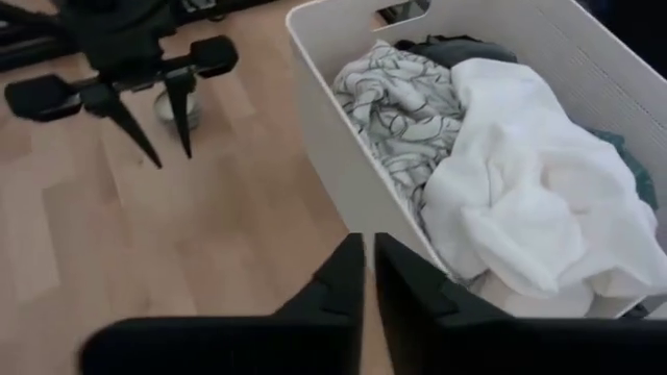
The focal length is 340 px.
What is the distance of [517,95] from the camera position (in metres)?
0.28

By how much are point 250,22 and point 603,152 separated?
1.875ft

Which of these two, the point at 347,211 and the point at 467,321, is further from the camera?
the point at 347,211

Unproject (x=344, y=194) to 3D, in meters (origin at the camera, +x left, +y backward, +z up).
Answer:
(-0.008, -0.394, -0.006)

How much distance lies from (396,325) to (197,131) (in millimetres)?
490

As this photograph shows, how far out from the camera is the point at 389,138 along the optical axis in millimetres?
283

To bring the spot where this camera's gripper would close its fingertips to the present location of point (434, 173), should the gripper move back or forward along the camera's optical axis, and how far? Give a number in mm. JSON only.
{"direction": "forward", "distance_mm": 154}

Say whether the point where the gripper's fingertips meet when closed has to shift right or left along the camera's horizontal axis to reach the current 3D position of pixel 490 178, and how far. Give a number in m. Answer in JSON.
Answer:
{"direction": "right", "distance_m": 0.103}

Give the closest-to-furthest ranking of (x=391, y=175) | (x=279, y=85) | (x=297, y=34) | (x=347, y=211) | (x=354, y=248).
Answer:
(x=354, y=248) < (x=391, y=175) < (x=297, y=34) < (x=347, y=211) < (x=279, y=85)

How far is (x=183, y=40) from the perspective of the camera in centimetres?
57.2

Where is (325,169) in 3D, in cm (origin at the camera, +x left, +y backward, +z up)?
(1.5, -42.1, 2.4)

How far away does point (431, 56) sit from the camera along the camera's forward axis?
1.164 feet

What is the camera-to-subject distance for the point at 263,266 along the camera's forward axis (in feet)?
1.39

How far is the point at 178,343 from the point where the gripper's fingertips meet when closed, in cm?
7.8

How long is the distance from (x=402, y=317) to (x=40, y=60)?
699 millimetres

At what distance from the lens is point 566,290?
0.25 meters

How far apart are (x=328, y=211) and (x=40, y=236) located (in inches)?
14.18

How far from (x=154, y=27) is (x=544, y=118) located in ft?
1.09

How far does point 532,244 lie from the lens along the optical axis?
0.23m

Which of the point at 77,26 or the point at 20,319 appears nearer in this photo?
the point at 77,26

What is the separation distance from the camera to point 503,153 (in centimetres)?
25.4

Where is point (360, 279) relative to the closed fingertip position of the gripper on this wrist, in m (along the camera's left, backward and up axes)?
(0.006, 0.035, -0.001)

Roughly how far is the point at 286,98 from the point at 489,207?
384 millimetres

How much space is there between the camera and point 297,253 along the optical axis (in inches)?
17.12

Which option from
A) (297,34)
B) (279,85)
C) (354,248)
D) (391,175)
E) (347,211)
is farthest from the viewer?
(279,85)

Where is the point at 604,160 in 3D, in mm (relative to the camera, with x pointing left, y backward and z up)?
(-197, -247, 21)

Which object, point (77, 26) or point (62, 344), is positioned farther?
point (62, 344)
